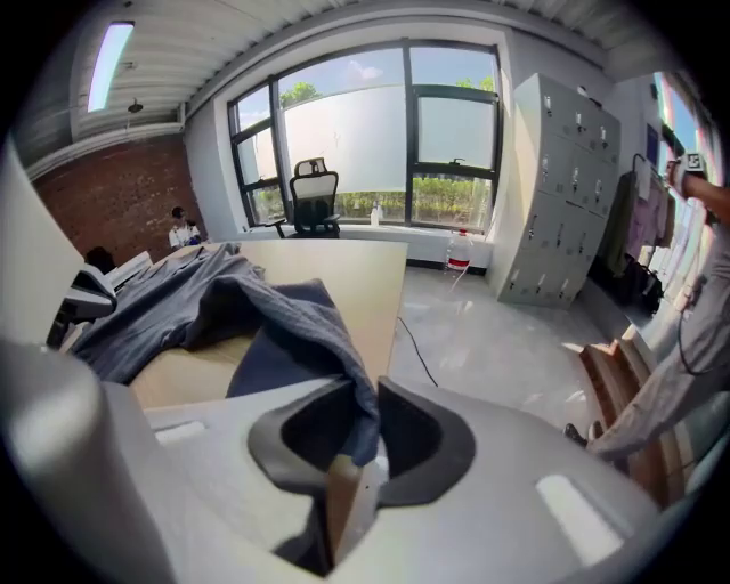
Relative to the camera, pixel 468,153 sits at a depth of 1307 millimetres.
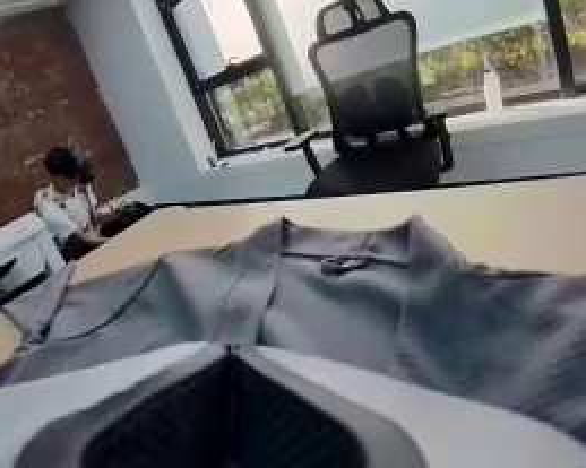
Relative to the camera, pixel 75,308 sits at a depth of 347 millimetres.
